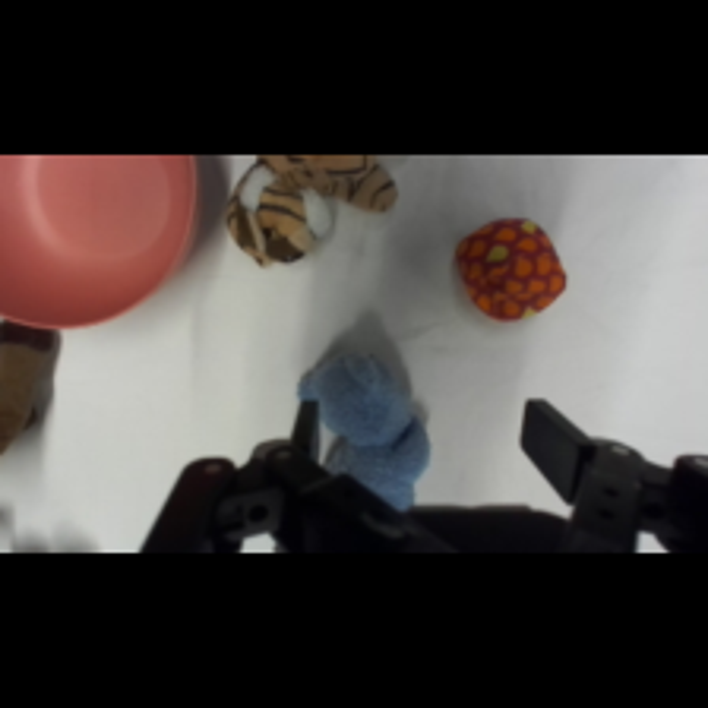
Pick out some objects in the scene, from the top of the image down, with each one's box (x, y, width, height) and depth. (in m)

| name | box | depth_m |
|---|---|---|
| pink bowl | [0, 155, 199, 174] | 0.276 |
| brown plush toy | [228, 155, 170, 111] | 0.227 |
| red patterned fabric ball | [455, 218, 111, 104] | 0.238 |
| blue plush toy | [300, 354, 130, 158] | 0.257 |

